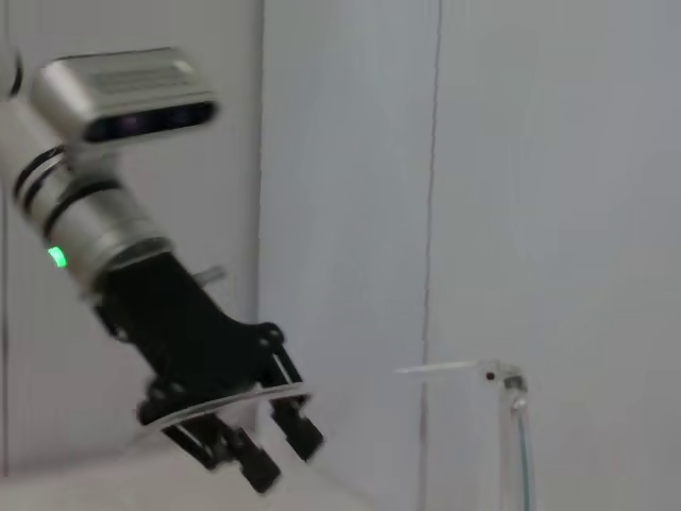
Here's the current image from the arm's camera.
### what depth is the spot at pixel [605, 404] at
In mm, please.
508 mm

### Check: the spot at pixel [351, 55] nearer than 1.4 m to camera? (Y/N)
Y

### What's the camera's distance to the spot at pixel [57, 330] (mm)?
917 mm

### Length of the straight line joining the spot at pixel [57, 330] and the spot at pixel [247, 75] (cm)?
47.3 cm

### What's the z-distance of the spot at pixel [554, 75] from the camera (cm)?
55.3 cm

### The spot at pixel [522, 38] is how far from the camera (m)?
0.583 m

